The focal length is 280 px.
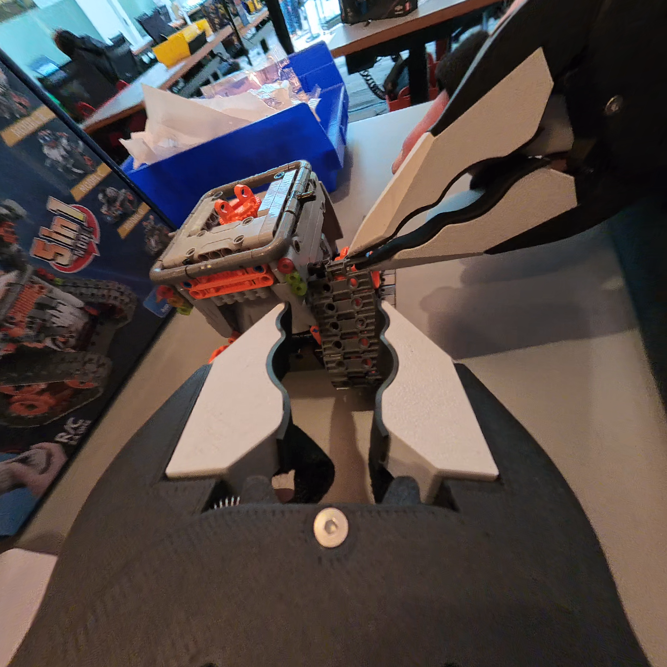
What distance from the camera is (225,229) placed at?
0.512ft

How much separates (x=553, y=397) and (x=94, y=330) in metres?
0.375

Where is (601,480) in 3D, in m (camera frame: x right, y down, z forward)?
(0.134, 0.074, 0.140)

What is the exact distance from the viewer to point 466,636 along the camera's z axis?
0.038m

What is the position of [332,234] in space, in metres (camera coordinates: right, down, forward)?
(0.000, -0.075, 0.212)

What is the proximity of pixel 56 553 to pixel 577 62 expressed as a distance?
425 mm

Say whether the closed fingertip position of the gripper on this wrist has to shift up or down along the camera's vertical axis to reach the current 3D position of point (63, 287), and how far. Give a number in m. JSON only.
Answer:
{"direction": "up", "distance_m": 0.025}

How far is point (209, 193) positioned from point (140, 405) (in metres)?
0.211

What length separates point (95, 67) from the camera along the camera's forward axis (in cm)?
219.9

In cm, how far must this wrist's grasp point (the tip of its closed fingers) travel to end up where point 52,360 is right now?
26.5

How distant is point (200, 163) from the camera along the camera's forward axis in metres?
0.336

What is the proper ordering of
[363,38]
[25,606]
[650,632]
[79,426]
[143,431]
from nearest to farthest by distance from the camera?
1. [143,431]
2. [650,632]
3. [25,606]
4. [79,426]
5. [363,38]

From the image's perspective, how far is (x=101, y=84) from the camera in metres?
2.211

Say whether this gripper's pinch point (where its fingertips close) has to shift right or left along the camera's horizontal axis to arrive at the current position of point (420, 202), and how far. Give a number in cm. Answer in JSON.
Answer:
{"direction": "right", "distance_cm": 3.9}

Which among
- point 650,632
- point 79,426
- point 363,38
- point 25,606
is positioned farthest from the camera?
point 363,38

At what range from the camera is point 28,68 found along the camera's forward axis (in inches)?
135.92

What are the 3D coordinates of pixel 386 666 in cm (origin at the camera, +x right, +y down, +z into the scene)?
(0.7, 4.3, 3.6)

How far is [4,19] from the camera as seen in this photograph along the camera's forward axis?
3.730 metres

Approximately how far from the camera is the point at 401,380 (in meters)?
0.086

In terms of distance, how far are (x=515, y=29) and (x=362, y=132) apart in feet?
1.296

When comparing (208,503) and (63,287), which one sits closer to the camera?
(208,503)

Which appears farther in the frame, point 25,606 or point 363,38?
point 363,38

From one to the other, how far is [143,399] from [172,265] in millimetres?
186

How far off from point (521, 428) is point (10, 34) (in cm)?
705.1

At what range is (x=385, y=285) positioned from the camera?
0.814 feet

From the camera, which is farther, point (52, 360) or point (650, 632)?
point (52, 360)

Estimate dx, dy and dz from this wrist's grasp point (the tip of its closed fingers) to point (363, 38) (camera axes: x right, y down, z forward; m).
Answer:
(0.117, -1.145, 0.949)
